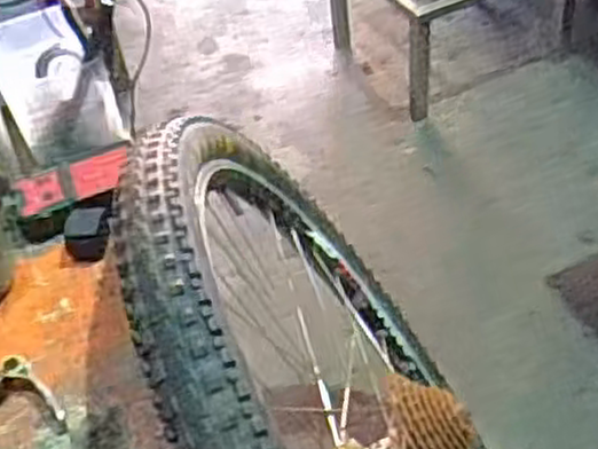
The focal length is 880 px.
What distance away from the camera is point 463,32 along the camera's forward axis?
5.779 feet

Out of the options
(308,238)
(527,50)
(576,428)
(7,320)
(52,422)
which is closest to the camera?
(52,422)

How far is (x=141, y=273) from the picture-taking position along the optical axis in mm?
506

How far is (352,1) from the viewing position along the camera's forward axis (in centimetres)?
168.4

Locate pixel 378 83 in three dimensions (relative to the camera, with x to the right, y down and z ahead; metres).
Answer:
(0.143, -0.254, 1.565)

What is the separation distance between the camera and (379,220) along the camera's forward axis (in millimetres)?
1315

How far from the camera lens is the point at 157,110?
1.712 m

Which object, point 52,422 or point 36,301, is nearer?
point 52,422

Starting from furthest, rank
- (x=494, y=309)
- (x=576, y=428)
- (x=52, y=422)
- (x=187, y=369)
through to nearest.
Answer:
(x=494, y=309), (x=576, y=428), (x=52, y=422), (x=187, y=369)

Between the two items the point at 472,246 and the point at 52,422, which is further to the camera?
the point at 472,246

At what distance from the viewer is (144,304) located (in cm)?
49.4

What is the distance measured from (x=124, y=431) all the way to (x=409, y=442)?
0.737ft

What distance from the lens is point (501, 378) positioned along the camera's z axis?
3.765ft

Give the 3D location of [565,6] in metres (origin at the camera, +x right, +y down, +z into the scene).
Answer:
(0.491, -0.402, 1.589)

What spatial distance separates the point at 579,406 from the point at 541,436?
6.6cm

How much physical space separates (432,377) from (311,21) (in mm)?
1014

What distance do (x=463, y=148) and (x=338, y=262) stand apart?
23.80 inches

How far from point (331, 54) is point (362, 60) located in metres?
0.062

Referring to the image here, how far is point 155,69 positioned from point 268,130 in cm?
34.6

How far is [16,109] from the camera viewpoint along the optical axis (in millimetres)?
765

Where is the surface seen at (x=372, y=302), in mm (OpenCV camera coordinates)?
(84, 89, 994)

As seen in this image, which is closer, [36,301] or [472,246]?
[36,301]

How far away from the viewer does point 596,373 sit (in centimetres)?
112.4
